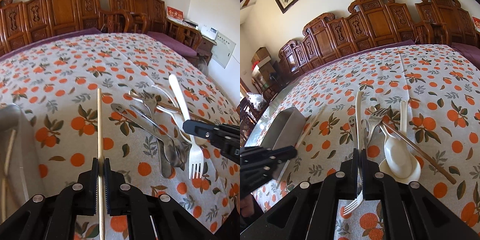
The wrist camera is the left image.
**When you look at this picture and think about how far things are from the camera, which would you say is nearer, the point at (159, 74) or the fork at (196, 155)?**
fork at (196, 155)

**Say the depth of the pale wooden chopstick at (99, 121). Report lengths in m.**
0.153

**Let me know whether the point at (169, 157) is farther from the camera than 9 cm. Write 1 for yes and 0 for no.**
1

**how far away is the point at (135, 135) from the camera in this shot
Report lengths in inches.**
8.0

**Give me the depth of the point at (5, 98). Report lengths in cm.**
22.4

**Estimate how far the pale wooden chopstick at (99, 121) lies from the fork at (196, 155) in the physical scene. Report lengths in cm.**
14.3

